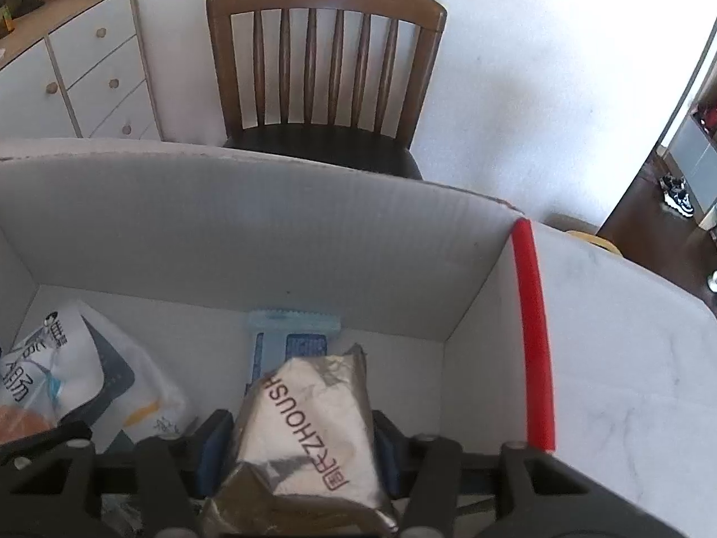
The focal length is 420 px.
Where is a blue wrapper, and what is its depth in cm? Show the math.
Location: (293, 331)
Opposite edges: (251, 346), (328, 344)
Apparent size = sqrt((328 - 251)^2 + (346 - 344)^2) = 77 px
Actual size ≈ 4.0 cm
Distance = focal length * actual size / apparent size = 420 * 4.0 / 77 = 21.8 cm
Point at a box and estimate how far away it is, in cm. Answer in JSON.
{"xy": [227, 230], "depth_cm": 18.4}
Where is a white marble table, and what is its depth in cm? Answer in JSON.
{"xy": [617, 342], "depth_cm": 23.9}
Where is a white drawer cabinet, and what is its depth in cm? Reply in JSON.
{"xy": [86, 68], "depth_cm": 65.5}
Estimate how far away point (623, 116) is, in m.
0.66
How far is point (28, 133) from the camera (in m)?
0.57
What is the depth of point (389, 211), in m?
0.16
